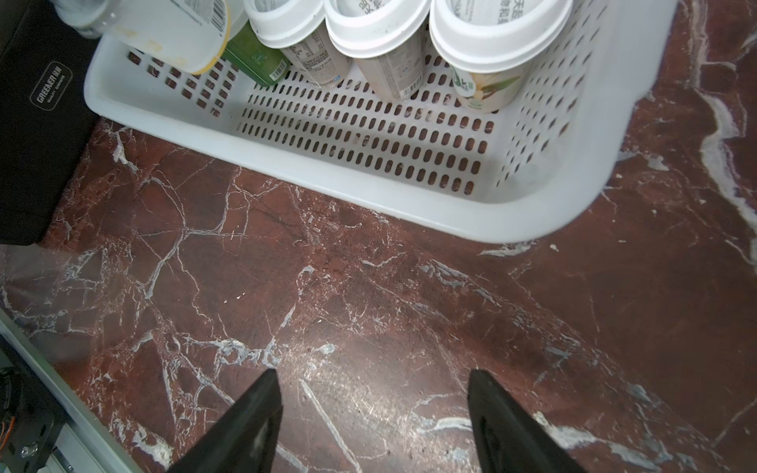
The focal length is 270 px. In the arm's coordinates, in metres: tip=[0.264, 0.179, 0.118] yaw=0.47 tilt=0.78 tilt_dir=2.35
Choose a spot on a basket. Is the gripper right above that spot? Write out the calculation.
Basket: pixel (553, 153)
Going straight down, the gripper lands at: (416, 347)
Offset right in the picture: about 0.070 m
Offset up in the picture: about 0.079 m
Picture right, in the arm's axes = (cos(yaw), sin(yaw)) = (cos(0.47), sin(0.47)) = (0.892, 0.453)
Picture up, in the arm's axes = (-sin(yaw), cos(yaw)) = (-0.453, 0.892)
Move = offset right * picture right + offset up * picture up = 0.070 * (0.892, 0.453) + 0.079 * (-0.453, 0.892) = (0.027, 0.102) m
Goal = tip + move = (0.264, 0.179) + (0.027, 0.102) = (0.291, 0.281) m
Distance to move = sqrt(0.027^2 + 0.102^2) = 0.106 m
Lined up (within 0.02 m)? 0.106 >= 0.02, so no
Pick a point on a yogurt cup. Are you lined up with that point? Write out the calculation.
Yogurt cup: pixel (490, 38)
Going straight down, the gripper lands at: (416, 347)
Offset right in the picture: about 0.056 m
Offset up in the picture: about 0.148 m
Picture right, in the arm's axes = (cos(yaw), sin(yaw)) = (cos(0.47), sin(0.47)) = (0.892, 0.453)
Picture up, in the arm's axes = (-sin(yaw), cos(yaw)) = (-0.453, 0.892)
Move = offset right * picture right + offset up * picture up = 0.056 * (0.892, 0.453) + 0.148 * (-0.453, 0.892) = (-0.017, 0.157) m
Goal = tip + move = (0.264, 0.179) + (-0.017, 0.157) = (0.247, 0.336) m
Distance to move = sqrt((-0.017)^2 + 0.157^2) = 0.158 m
Lined up (within 0.02 m)? 0.158 >= 0.02, so no
